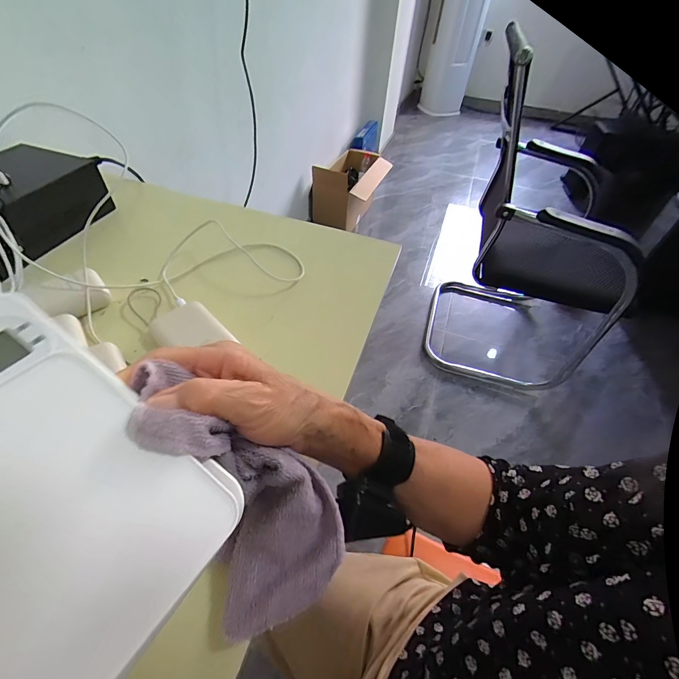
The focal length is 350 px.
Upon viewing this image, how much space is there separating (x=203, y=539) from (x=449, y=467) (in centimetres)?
21.4

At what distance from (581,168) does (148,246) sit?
1.35 m

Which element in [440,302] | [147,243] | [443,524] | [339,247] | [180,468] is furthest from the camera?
[440,302]

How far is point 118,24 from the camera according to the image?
0.94 m

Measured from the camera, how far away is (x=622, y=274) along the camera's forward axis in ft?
2.87

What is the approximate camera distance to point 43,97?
1.02 metres

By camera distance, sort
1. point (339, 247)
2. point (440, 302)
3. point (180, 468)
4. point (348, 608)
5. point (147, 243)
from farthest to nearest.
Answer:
point (440, 302)
point (339, 247)
point (147, 243)
point (348, 608)
point (180, 468)

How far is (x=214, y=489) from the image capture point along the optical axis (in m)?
0.18

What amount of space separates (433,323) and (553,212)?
0.70 meters

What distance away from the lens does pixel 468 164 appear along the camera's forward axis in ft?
8.24

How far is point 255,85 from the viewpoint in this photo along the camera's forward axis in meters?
1.93

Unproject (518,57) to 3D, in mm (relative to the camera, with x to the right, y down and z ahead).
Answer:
(349, -550, 682)

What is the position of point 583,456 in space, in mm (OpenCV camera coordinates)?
(781, 373, 1117)

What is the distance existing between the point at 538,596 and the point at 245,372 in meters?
0.24

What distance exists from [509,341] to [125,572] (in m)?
1.52

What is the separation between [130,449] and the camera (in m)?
0.17

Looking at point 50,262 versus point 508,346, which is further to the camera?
point 508,346

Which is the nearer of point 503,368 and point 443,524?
point 443,524

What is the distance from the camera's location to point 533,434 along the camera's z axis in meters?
1.17

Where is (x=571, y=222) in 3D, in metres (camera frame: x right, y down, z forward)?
(0.533, -0.268, 0.802)

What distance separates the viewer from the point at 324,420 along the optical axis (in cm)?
24.5

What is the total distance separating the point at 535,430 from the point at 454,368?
32.9 cm

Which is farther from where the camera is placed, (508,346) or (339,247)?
(508,346)
